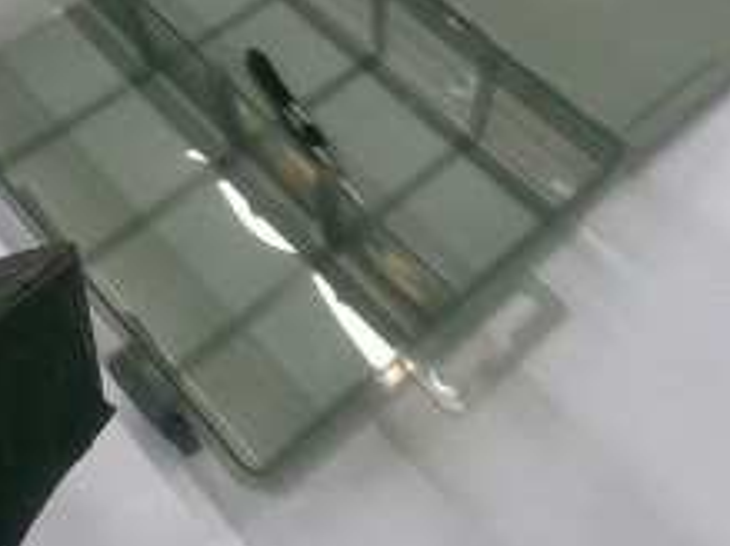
<question>Which one's further back, pixel column 241, row 394 or pixel column 521, row 21?</question>
<answer>pixel column 521, row 21</answer>
<question>What's the as-the-crow-flies distance from pixel column 241, row 394 to pixel column 331, row 64 (centimetres)?</question>
<answer>12.3</answer>
<question>Could you work out the distance between pixel column 521, row 21 and pixel column 81, row 198 (centimetres)?</question>
<answer>16.6</answer>
<question>Is pixel column 718, row 178 out past 10 centimetres from the camera? Answer yes or no.</question>
<answer>Yes.</answer>
<question>Checking: how far is pixel column 335, row 78 from my camera right now (centimetres)?</question>
<answer>25.8</answer>
<question>Range to pixel column 331, row 64 (centimetres)?</question>
<answer>26.0</answer>
<question>what depth is pixel column 255, row 48 at
(Unit: centimetres)</question>
<answer>26.5</answer>
